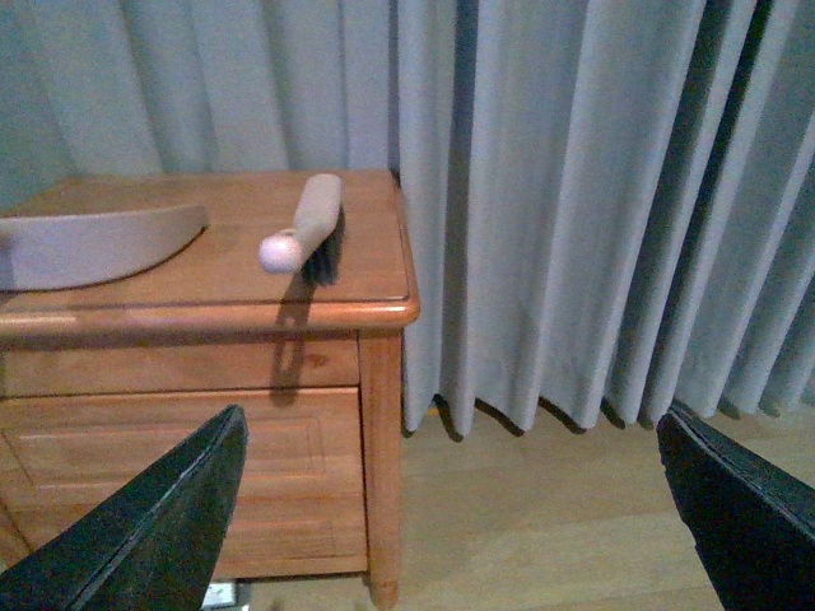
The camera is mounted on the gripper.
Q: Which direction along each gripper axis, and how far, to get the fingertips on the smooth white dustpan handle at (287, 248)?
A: 9.1 centimeters to the left, 6.7 centimeters down, 24.6 centimeters forward.
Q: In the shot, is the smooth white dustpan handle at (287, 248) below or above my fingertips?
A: Above.
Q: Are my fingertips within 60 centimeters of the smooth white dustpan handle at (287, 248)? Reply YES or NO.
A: YES.
